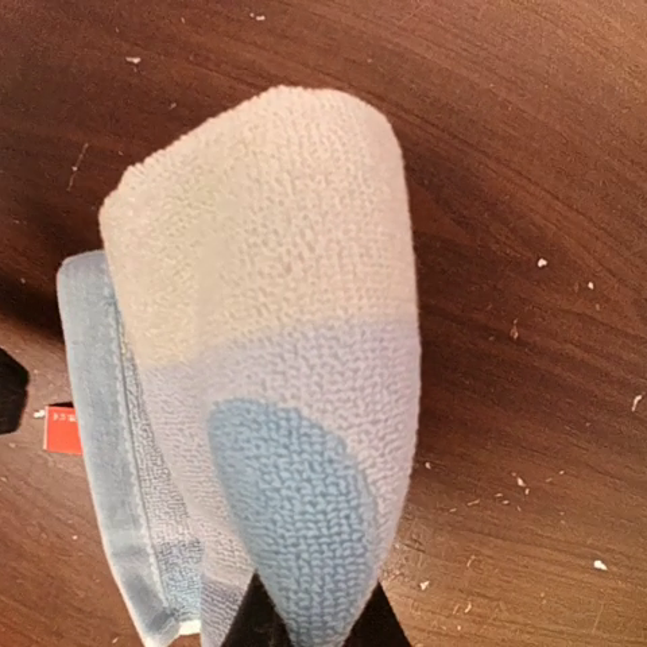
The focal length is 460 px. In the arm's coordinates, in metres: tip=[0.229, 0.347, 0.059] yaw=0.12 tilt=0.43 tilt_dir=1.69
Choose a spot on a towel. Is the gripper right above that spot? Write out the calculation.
Towel: at (258, 241)
Going straight down, the gripper lands at: (316, 492)
Gap right in the picture ≈ -0.007 m
Gap up in the picture ≈ 0.066 m
Picture right, in the arm's axes = (cos(yaw), sin(yaw)) = (cos(0.12), sin(0.12)) = (0.993, 0.120)
Picture up, in the arm's axes = (-sin(yaw), cos(yaw)) = (-0.120, 0.993)
Move = gap right × picture right + gap up × picture up = -0.007 × (0.993, 0.120) + 0.066 × (-0.120, 0.993) = (-0.015, 0.065) m
Goal = tip + move = (0.229, 0.347) + (-0.015, 0.065) = (0.214, 0.412) m
Length of the move = √((-0.015)² + 0.065²) = 0.067 m
Lined up (within 0.02 m)? 0.067 ≥ 0.02, so no
